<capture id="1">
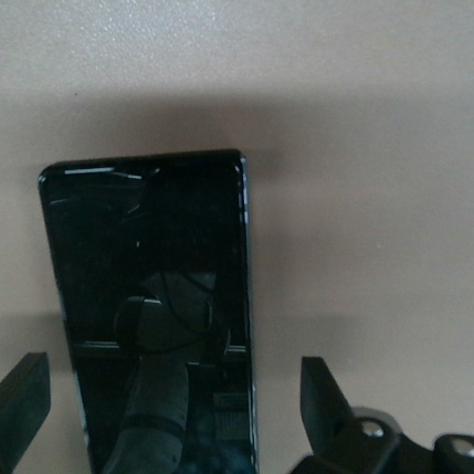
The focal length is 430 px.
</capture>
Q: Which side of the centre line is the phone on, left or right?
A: left
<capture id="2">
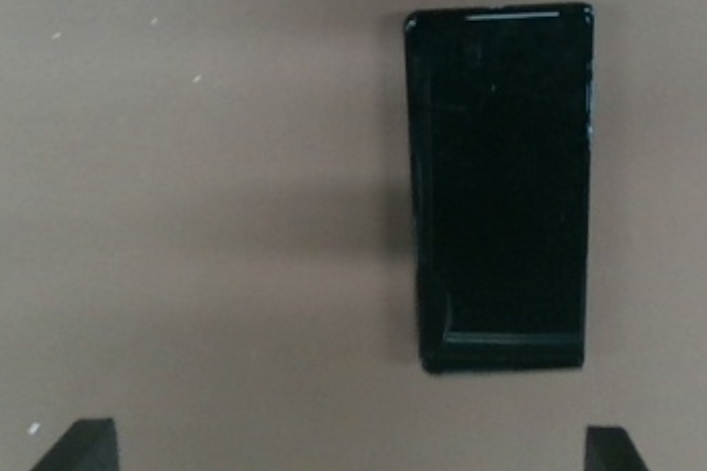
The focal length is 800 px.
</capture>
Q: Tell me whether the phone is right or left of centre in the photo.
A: right
